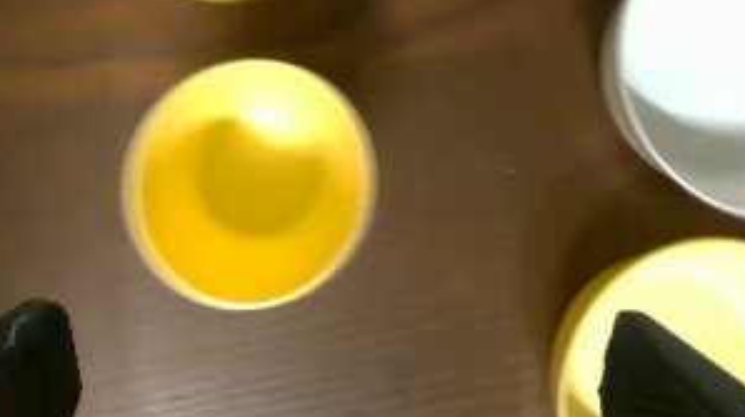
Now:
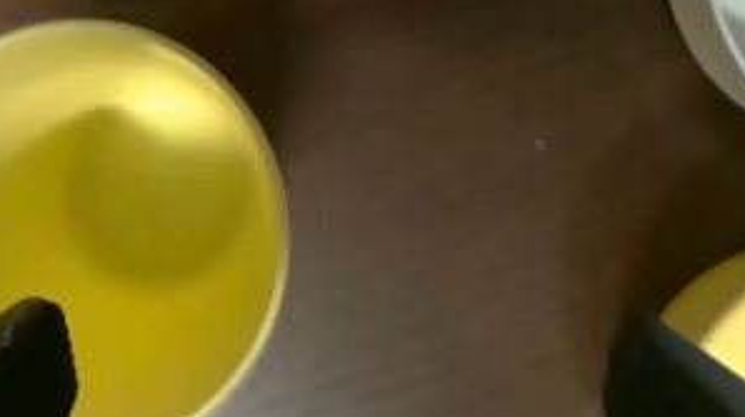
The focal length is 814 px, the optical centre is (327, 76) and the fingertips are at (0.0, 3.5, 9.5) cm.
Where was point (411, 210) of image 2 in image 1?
[422, 207]
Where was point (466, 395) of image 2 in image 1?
[445, 334]
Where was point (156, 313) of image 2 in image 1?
[254, 253]
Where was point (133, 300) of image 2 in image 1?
[239, 245]
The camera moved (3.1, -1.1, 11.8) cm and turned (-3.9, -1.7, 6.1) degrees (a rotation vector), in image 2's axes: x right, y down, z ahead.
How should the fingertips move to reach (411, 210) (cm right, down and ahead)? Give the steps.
Same point in image 1: (422, 207)
Lens distortion: small
Corrected for the turn = (422, 207) rotated by (3.9, 1.7, -6.1) degrees = (456, 139)
Disparity in y = 139 - 210 = -71 px
Pixels from centre = 139 - 76 = 63 px
Depth = (focal length * move down - pixels from centre * move ahead) / disparity = (814 * (-1.1) - 63 * 11.8) / (-71) = (-895.4 - 743.4) / (-71) = -1638.8 / (-71) = 23.1 cm
Right of the camera = (x - centre x) * depth / focal length = (411 - 327) * 23.1 / 814 = 2.4 cm
Down from the camera = (y - centre y) * depth / focal length = (210 - 76) * 23.1 / 814 = 3.8 cm
Offset = (right, down, depth) - fingertips = (2.4, 3.8, 23.1) - (0.0, 3.5, 9.5) = (2.4, 0.3, 13.6) cm
Between the fingers? no
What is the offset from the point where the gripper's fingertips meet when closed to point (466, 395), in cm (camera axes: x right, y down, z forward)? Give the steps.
Same point in image 1: (445, 334)
Lens distortion: small
Corrected for the turn = (445, 334) rotated by (3.9, 1.7, -6.1) degrees = (491, 261)
Disparity in y = 261 - 395 = -134 px
Pixels from centre = 261 - 76 = 185 px
Depth = (focal length * move down - pixels from centre * move ahead) / disparity = (814 * (-1.1) - 185 * 11.8) / (-134) = (-895.4 - 2183) / (-134) = -3078.4 / (-134) = 23.0 cm
Right of the camera = (x - centre x) * depth / focal length = (466 - 327) * 23.0 / 814 = 3.9 cm
Down from the camera = (y - centre y) * depth / focal length = (395 - 76) * 23.0 / 814 = 9.0 cm
Offset = (right, down, depth) - fingertips = (3.9, 9.0, 23.0) - (0.0, 3.5, 9.5) = (3.9, 5.5, 13.5) cm
Between the fingers? no
